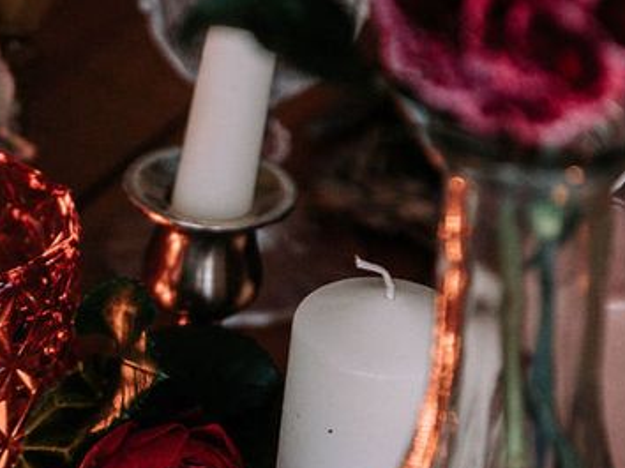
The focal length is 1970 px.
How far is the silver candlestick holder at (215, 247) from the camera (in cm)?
77.2
